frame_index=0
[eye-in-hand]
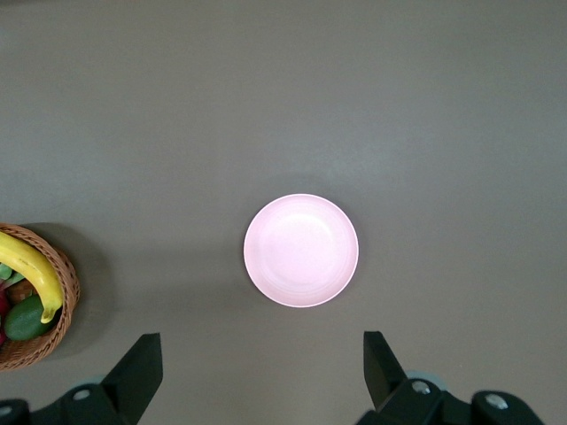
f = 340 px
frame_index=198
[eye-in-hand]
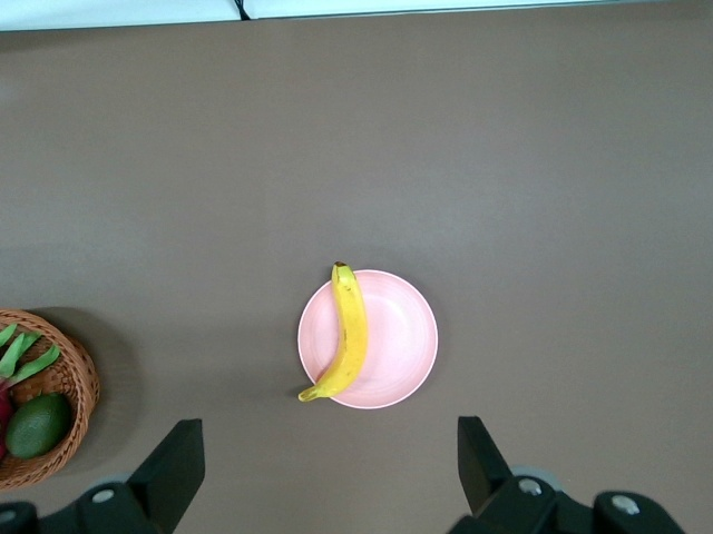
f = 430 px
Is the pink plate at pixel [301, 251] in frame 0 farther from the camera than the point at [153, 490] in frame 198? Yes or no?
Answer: Yes
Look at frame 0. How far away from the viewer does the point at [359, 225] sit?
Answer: 23.9 inches
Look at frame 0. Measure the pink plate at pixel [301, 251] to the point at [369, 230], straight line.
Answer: 5.0 inches
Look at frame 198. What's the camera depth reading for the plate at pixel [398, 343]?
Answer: 24.4 inches
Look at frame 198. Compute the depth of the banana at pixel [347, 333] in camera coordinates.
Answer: 22.7 inches
